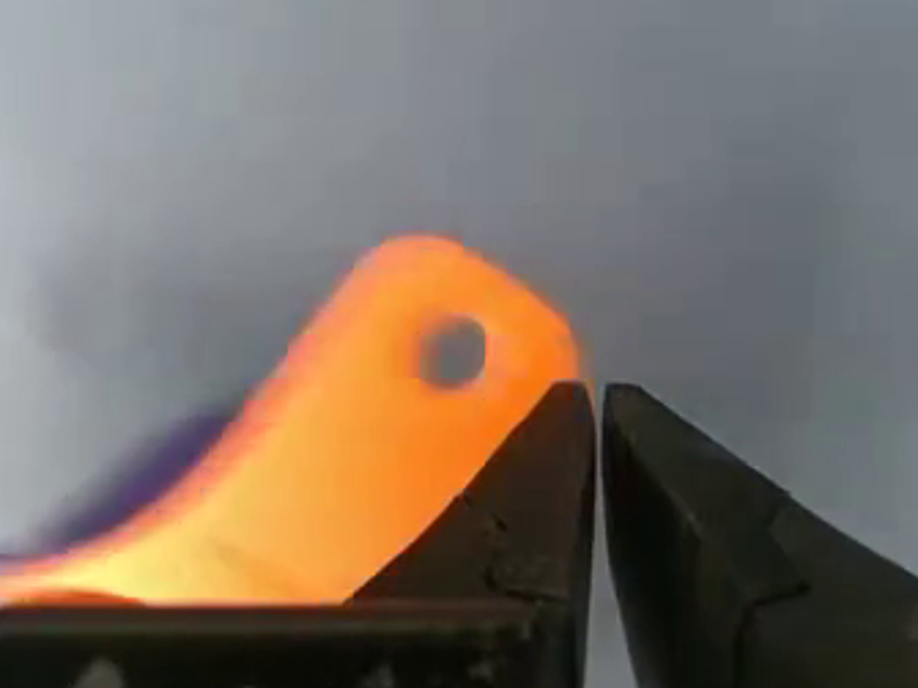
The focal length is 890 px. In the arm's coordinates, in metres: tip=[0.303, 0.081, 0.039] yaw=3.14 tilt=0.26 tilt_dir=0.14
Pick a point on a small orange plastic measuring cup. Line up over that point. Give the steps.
Small orange plastic measuring cup: pixel (357, 445)
Going straight down, the gripper lands at: (642, 287)
Error right in the image: about -0.048 m
Error up in the image: about -0.030 m
Image right, in the arm's axes = (cos(yaw), sin(yaw)) = (cos(3.14), sin(3.14)) = (-1.000, 0.002)
Image up, in the arm's axes = (-sin(yaw), cos(yaw)) = (-0.002, -1.000)
Move = error right * image right + error up * image up = -0.048 * (-1.000, 0.002) + (-0.030) * (-0.002, -1.000) = (0.048, 0.030) m
Goal = tip + move = (0.303, 0.081) + (0.048, 0.030) = (0.351, 0.111) m
Length of the move = sqrt(0.048^2 + 0.030^2) = 0.057 m
Lined up to begin with (within 0.02 m)? 0.057 >= 0.02, so no
